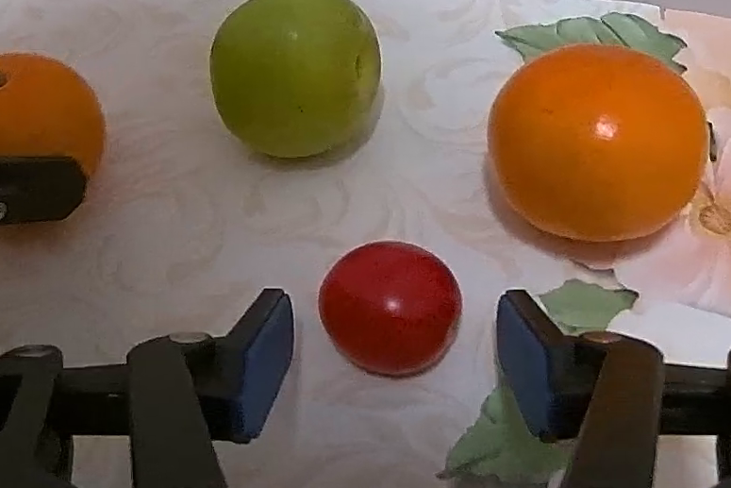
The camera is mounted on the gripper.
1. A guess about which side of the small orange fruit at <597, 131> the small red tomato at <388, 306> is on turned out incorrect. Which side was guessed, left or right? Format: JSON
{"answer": "right"}
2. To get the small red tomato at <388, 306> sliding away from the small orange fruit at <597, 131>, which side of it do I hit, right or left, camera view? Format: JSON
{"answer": "right"}
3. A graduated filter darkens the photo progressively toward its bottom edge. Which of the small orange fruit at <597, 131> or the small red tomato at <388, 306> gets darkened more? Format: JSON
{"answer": "the small red tomato"}
